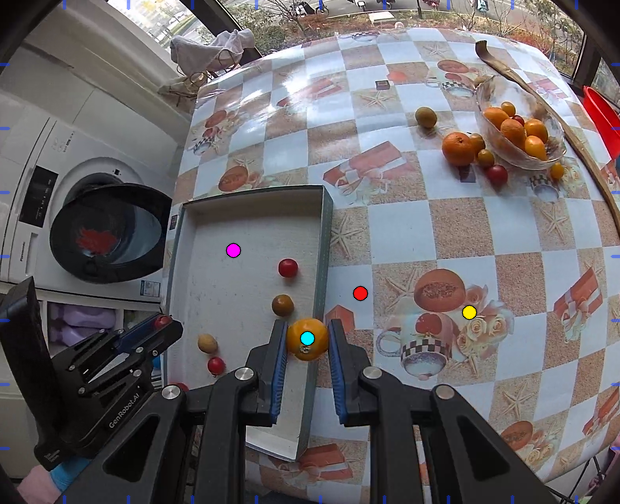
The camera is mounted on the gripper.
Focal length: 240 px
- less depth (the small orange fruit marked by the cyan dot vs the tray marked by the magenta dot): The small orange fruit
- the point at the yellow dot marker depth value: 191 millimetres
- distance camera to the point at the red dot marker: 234 millimetres
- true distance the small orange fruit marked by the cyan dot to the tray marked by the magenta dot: 220 millimetres
